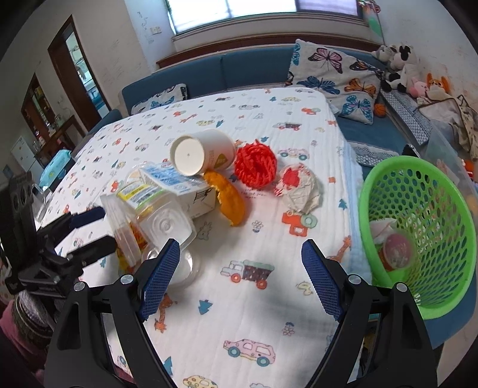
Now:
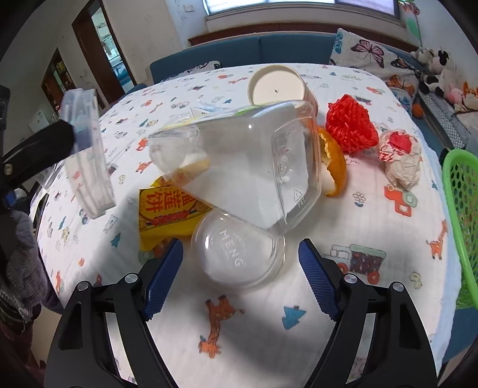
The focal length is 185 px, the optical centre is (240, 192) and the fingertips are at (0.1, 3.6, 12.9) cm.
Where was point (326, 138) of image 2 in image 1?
[219, 189]
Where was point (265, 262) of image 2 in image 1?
[188, 271]
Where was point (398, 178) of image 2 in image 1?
[291, 206]
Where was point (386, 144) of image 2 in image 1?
[280, 180]
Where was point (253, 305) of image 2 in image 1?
[182, 298]
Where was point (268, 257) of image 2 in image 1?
[189, 268]
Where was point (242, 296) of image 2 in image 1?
[175, 292]
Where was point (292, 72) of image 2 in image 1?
[197, 138]
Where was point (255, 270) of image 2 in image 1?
[182, 276]
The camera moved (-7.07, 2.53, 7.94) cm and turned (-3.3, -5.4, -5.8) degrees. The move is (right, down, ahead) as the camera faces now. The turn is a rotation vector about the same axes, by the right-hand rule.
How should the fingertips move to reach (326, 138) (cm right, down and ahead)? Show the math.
Match in image 1: (219, 189)
Lens distortion: too large to triangulate
Depth ~ 13.1 cm
Right of the camera ~ 6.8 cm
Down from the camera ~ -4.3 cm
From the fingertips = (right, down, depth) - fingertips = (6.8, -4.3, 13.1) - (0.1, 3.6, 12.9) = (6.7, -7.9, 0.2) cm
Is that point where the fingertips would close? no
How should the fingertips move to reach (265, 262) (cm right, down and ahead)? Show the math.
Match in image 1: (188, 271)
Lens distortion: too large to triangulate
Depth ~ 11.8 cm
Right of the camera ~ 1.7 cm
Down from the camera ~ 4.7 cm
From the fingertips = (right, down, depth) - fingertips = (1.7, 4.7, 11.8) - (0.1, 3.6, 12.9) = (1.6, 1.1, -1.1) cm
Is that point where the fingertips would close? yes
